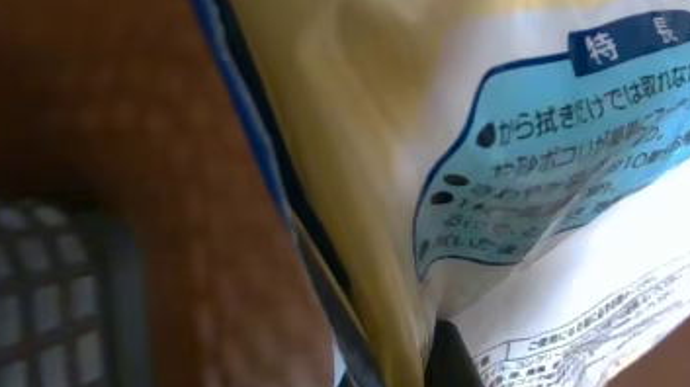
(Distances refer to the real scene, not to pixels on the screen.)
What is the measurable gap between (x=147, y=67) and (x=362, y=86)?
0.360m

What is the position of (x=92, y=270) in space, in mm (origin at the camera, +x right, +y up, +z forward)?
(-146, -44, 395)

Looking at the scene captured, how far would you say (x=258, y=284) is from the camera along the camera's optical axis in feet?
1.246

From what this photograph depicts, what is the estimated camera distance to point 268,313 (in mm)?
379

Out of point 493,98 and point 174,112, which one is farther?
point 174,112

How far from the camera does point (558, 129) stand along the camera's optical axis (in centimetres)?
8.8

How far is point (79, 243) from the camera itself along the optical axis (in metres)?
0.390

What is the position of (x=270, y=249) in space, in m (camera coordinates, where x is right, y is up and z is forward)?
(-0.041, -0.031, 0.372)

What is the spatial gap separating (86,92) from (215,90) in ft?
0.368

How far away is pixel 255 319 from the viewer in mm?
385

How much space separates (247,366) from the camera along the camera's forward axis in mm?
392

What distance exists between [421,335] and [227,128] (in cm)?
31.4

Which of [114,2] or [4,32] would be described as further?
[4,32]

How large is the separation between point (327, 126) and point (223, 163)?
0.318 metres

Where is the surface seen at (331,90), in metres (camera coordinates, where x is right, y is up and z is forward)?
(-0.001, 0.012, 0.072)

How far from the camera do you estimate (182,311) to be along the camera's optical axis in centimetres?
41.5

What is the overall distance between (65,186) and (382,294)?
0.430m

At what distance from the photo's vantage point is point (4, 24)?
1.559 ft

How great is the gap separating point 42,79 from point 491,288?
17.34 inches

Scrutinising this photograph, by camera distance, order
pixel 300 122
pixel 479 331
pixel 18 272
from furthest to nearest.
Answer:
pixel 18 272, pixel 479 331, pixel 300 122

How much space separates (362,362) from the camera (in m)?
0.077

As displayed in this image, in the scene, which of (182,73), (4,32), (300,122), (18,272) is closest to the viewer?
(300,122)
